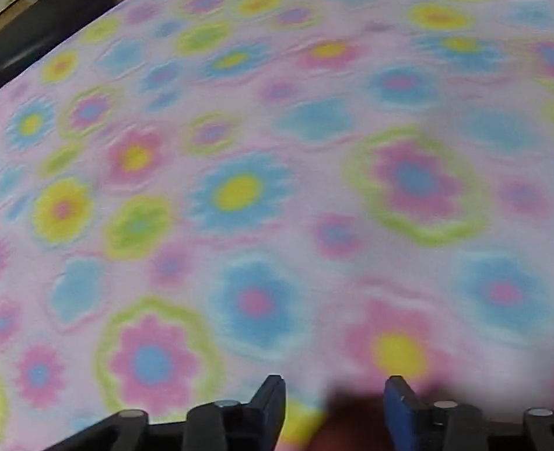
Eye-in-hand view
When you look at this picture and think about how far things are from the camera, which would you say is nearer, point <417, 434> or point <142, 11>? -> point <417, 434>
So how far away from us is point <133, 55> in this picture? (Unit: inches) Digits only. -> 16.9
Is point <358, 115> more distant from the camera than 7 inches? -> yes
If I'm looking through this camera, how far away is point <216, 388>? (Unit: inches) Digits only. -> 7.7
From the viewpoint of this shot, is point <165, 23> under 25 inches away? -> yes
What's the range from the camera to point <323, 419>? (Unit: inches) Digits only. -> 7.0
